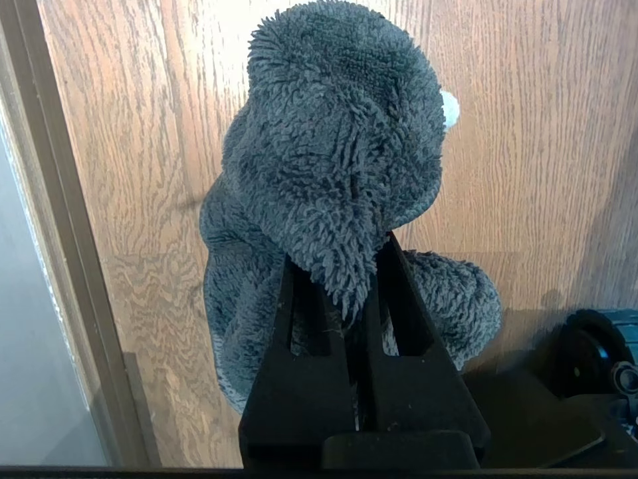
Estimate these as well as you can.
(1) From where this photo was taken, how far away is point (x=512, y=214)? Round it. Reply in plain English.
Solution: Maybe 0.51 meters.
(2) how about point (x=89, y=273), is it farther than 0.7 meters from the camera
Solution: no
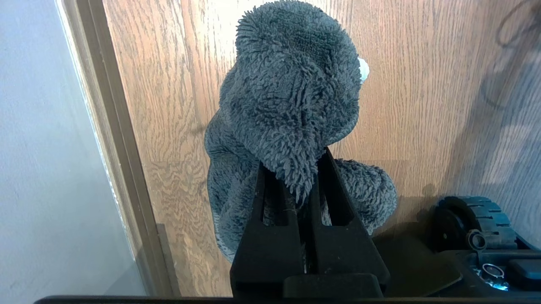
(3) From where this photo was taken, how far away is point (x=168, y=94)? Round it. Reply in plain English.
Solution: Maybe 0.48 meters.
(4) how about point (x=400, y=27), is it farther than 0.9 meters from the camera
Solution: no
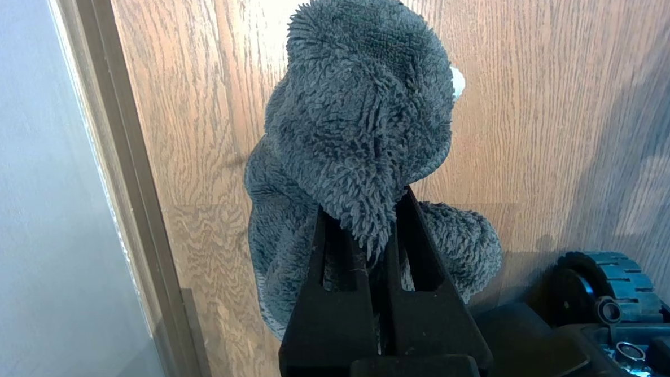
(5) From where this photo was taken, how far away is point (x=493, y=115)? Round it. Reply in plain English.
Solution: Maybe 0.48 meters.
(6) how about point (x=188, y=163), is it farther than 0.3 meters from the camera
Solution: yes
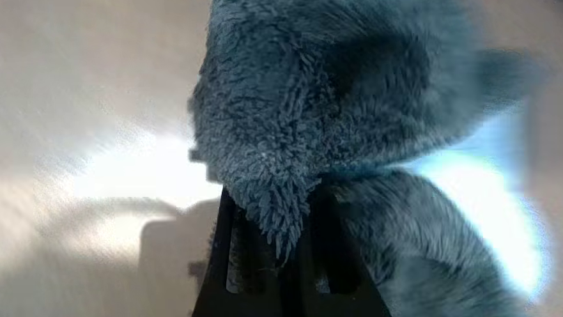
(7) From where this photo was taken, how far away is point (x=2, y=212)? Round it. Reply in plain English.
Solution: Maybe 0.15 meters.
(8) how about point (x=21, y=148), is it farther than 0.3 meters from the camera
Solution: no
